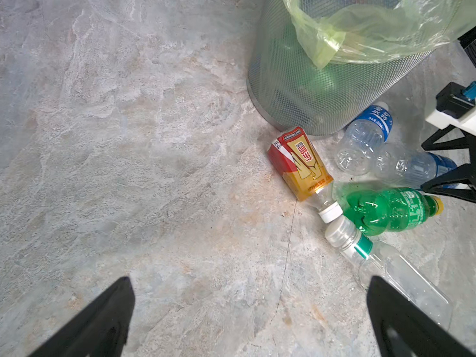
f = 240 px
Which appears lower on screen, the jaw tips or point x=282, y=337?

Point x=282, y=337.

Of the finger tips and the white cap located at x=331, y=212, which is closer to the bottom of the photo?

The finger tips.

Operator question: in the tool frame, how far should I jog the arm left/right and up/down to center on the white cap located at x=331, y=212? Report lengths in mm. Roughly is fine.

114 millimetres right; 136 millimetres down.

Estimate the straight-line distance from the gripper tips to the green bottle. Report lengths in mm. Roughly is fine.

323 millimetres.

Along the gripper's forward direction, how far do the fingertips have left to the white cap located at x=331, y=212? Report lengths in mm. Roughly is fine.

198 millimetres.

